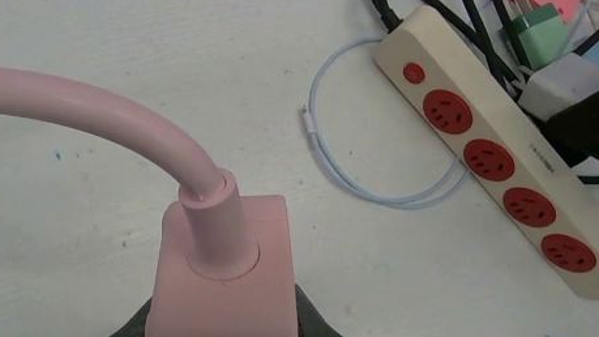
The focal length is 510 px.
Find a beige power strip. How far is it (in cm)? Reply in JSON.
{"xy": [435, 71], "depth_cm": 33.1}
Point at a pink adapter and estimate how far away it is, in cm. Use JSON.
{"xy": [221, 331], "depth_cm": 8.9}
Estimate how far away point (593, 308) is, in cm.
38.7
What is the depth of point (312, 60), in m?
0.356
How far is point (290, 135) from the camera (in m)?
0.339
